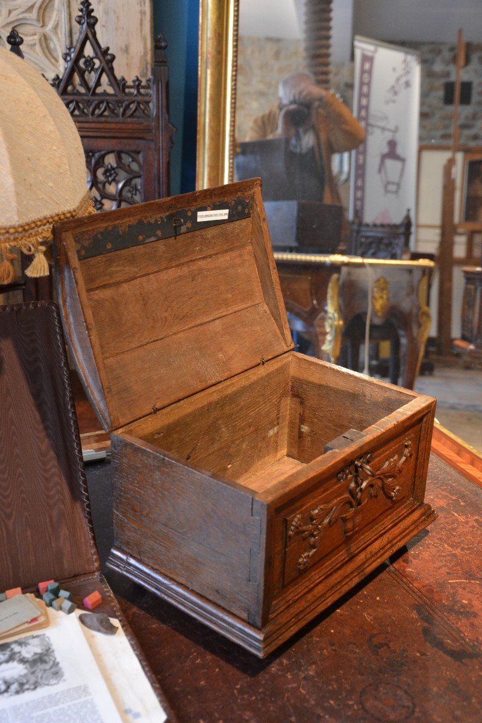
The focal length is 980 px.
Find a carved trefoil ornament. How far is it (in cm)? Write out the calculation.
Pixel: (351, 499)
Edge pixels: (297, 560), (412, 447)
Apparent size = sqrt((412 - 297)**2 + (560 - 447)**2) = 161 px
Actual size ~ 23.3 cm
Depth = focal length * actual size / apparent size = 980 * 23.3 / 161 = 141.8 cm
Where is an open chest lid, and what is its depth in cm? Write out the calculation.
Pixel: (169, 297)
Edge pixels: (78, 367), (267, 226)
Apparent size = sqrt((267 - 78)**2 + (367 - 226)**2) = 236 px
Actual size ~ 37.6 cm
Depth = focal length * actual size / apparent size = 980 * 37.6 / 236 = 156.1 cm
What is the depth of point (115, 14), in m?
1.990
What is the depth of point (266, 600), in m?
1.299
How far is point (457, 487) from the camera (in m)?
1.729
